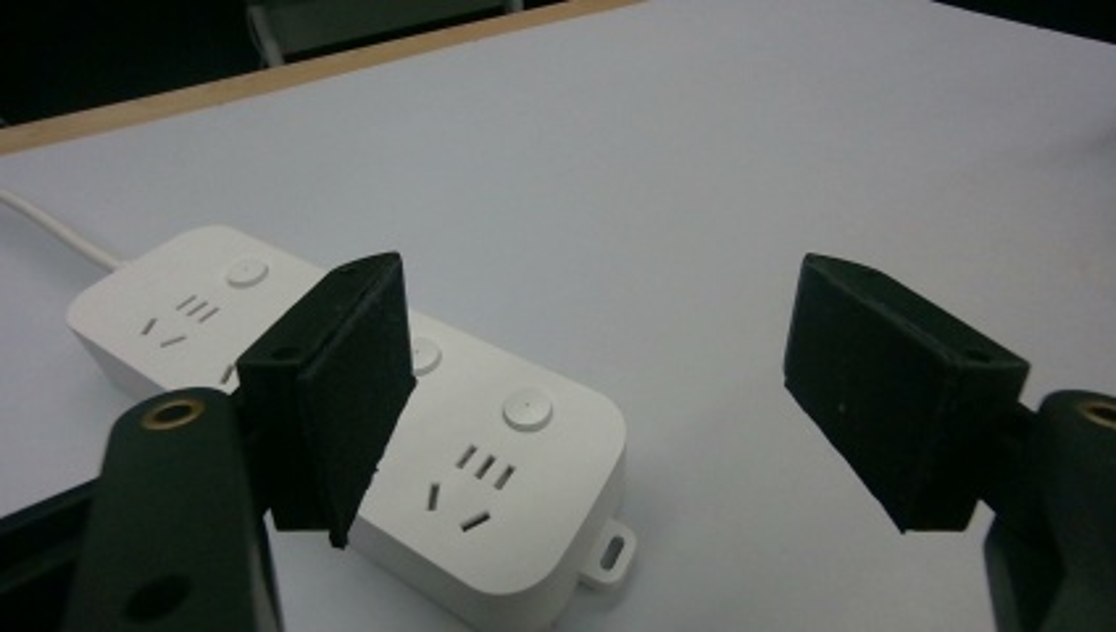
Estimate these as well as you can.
> Planning a pinch grasp on the round button seen at (x=527, y=406): how wide is it?
[1] 2.6 cm
[2] 1.3 cm
[2]
> Please tell me the depth of the round button seen at (x=527, y=406) as seen from the camera.
[1] 17.1 cm
[2] 10.6 cm
[3] 6.6 cm
[4] 4.1 cm
[1]
